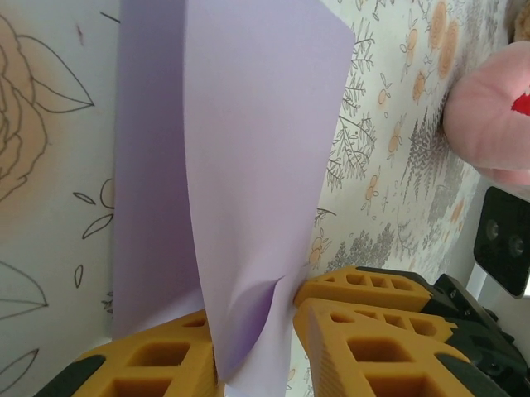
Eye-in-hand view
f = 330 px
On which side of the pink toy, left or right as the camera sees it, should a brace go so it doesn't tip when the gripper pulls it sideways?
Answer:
left
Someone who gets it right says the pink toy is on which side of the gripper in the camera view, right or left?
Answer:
right
